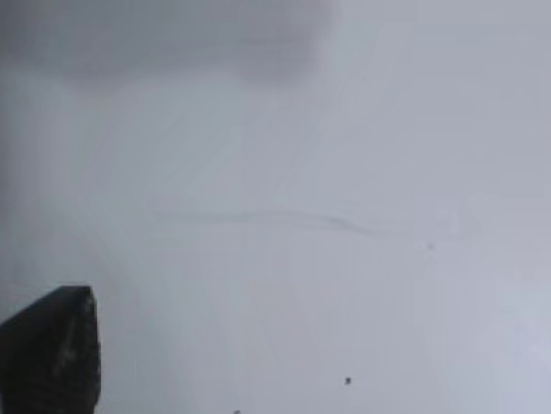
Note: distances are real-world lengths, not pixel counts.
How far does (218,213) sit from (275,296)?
0.039m

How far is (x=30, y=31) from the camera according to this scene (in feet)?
0.887

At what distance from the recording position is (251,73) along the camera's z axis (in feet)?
0.865

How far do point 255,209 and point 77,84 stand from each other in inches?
3.27

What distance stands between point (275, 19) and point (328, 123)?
44 mm

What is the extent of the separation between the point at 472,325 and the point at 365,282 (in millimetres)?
44

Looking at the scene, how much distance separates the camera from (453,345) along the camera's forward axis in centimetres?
26.7

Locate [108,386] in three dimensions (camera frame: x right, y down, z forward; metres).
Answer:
(-0.064, 0.069, 0.283)

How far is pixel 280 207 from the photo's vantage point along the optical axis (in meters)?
0.268

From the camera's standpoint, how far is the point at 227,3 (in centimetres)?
26.2

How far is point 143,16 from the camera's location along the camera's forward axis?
26.5 cm

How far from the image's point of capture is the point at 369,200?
0.867 feet

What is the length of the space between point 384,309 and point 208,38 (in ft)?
0.408

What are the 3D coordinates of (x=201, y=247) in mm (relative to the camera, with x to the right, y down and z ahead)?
(-29, 16, 274)

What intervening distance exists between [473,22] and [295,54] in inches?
2.69

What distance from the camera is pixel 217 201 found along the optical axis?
10.65 inches

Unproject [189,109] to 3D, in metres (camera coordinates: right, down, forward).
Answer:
(-0.033, -0.037, 0.268)

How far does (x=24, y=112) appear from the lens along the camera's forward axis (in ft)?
0.901
